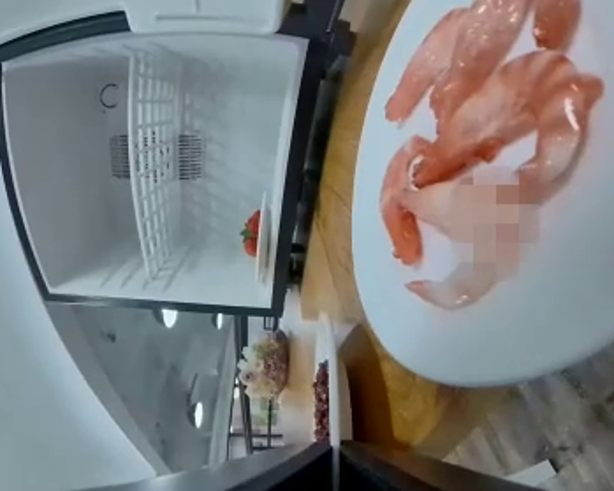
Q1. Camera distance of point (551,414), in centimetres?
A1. 47.5

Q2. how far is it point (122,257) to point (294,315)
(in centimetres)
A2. 37.1

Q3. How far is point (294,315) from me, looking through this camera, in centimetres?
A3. 48.1

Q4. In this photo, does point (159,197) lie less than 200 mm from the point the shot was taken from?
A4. no

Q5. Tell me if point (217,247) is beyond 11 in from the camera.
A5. yes

